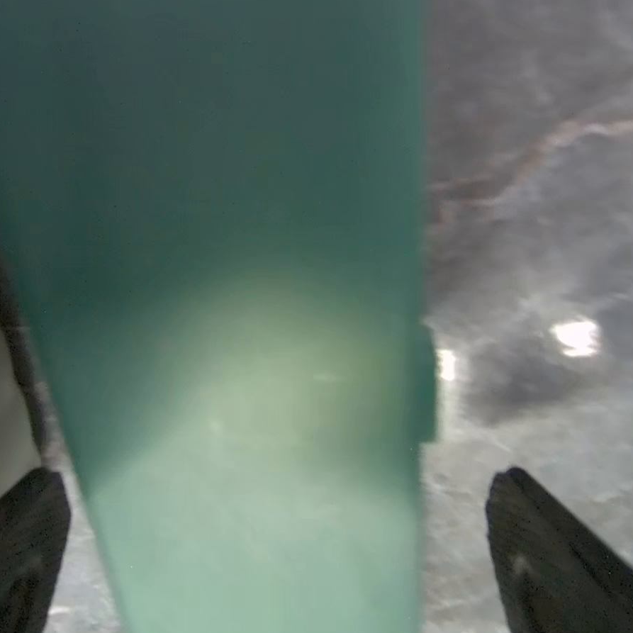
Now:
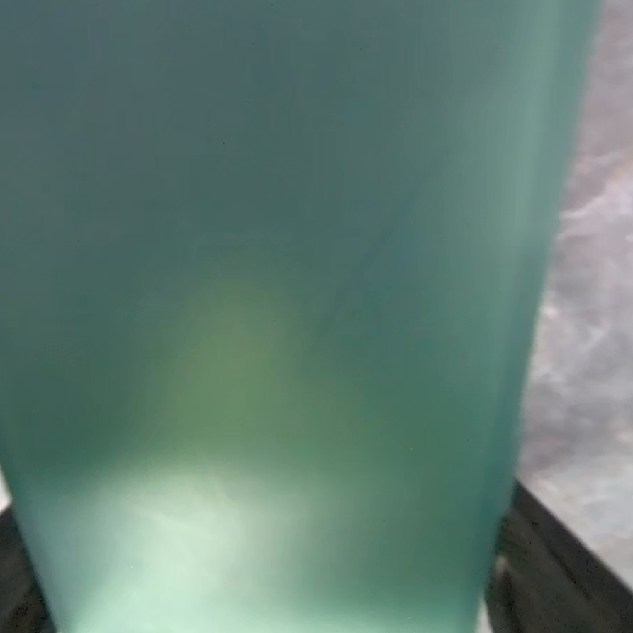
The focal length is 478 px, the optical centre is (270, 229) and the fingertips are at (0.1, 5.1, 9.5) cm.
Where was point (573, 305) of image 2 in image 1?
[502, 279]
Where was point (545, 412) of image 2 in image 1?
[492, 377]
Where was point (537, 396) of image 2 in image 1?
[484, 363]
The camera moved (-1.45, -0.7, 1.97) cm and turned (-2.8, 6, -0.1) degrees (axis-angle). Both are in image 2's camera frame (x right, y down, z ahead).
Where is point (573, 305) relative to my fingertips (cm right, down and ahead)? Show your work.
Match in image 1: (502, 279)
Lens distortion: small
With the camera's turn undone = (502, 279) rotated by (2.8, -6, 0.1) degrees = (442, 254)
Shift in x = 442 − 573 = -131 px
Pixels from centre = 442 − 270 = 172 px
Depth = (focal length × move right − pixels from centre × move ahead) / shift = (478 × (-1.45) − 172 × 1.97) / (-131) = (-693.1 − 338.84) / (-131) = -1031.94 / (-131) = 7.9 cm
Right of the camera = (x − centre x) × depth / focal length = (573 − 270) × 7.9 / 478 = 5.0 cm
Down from the camera = (y − centre y) × depth / focal length = (305 − 229) × 7.9 / 478 = 1.3 cm
Offset = (right, down, depth) − fingertips = (5.0, 1.3, 7.9) − (0.1, 5.1, 9.5) = (4.9, -3.8, -1.6) cm
Between the fingers? no
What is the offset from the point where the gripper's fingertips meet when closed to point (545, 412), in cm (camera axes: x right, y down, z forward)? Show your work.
Match in image 1: (492, 377)
Lens distortion: small
With the camera's turn undone = (492, 377) rotated by (2.8, -6, 0.1) degrees = (431, 347)
Shift in x = 431 − 545 = -114 px
Pixels from centre = 431 − 270 = 161 px
Depth = (focal length × move right − pixels from centre × move ahead) / shift = (478 × (-1.45) − 161 × 1.97) / (-114) = (-693.1 − 317.17) / (-114) = -1010.27 / (-114) = 8.9 cm
Right of the camera ≈ 5.1 cm
Down from the camera ≈ 3.2 cm
Offset = (right, down, depth) − fingertips = (5.1, 3.2, 8.9) − (0.1, 5.1, 9.5) = (5.0, -1.9, -0.6) cm
Between the fingers? no
